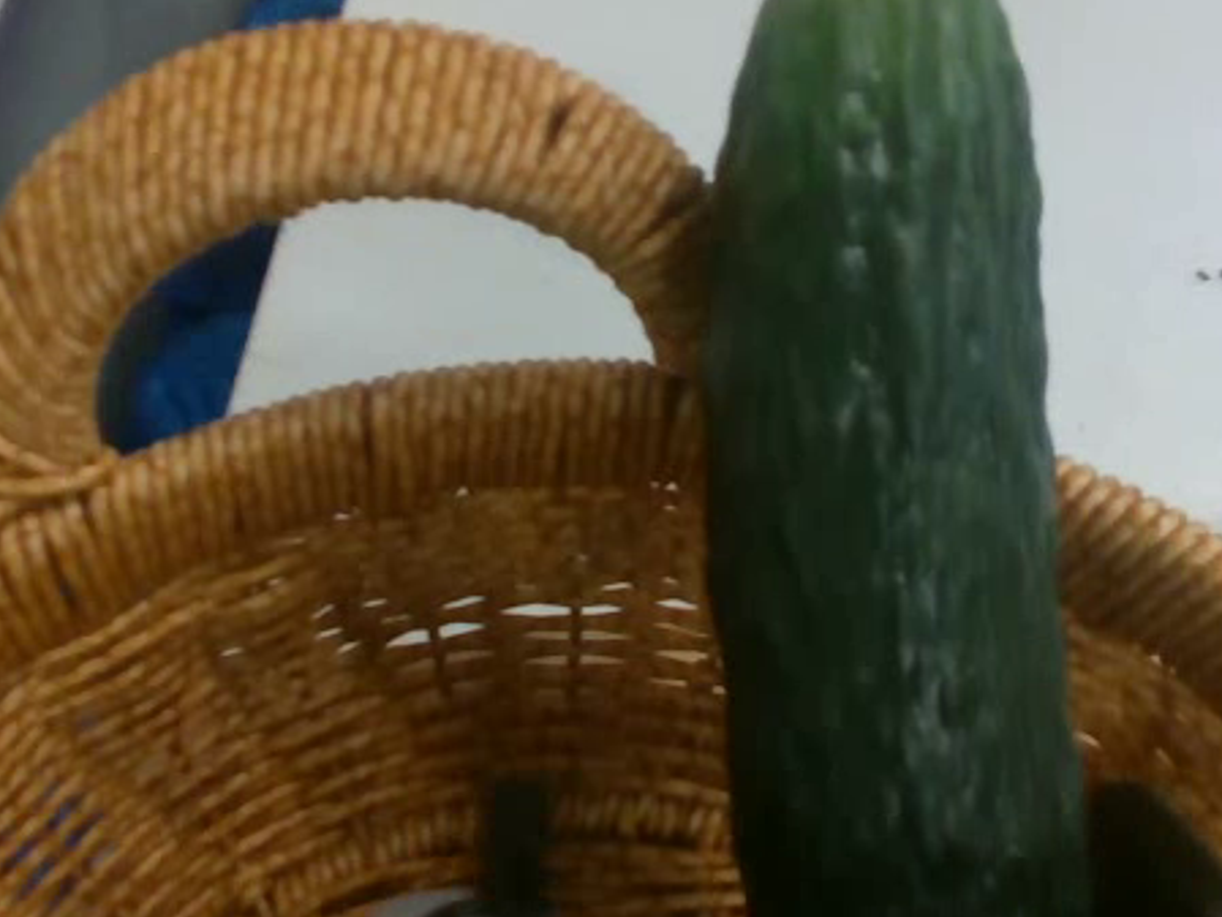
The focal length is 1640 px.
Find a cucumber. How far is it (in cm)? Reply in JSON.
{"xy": [904, 771], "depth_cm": 17.2}
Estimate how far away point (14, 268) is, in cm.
20.4
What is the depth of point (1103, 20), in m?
0.354
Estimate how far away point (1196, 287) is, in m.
0.327
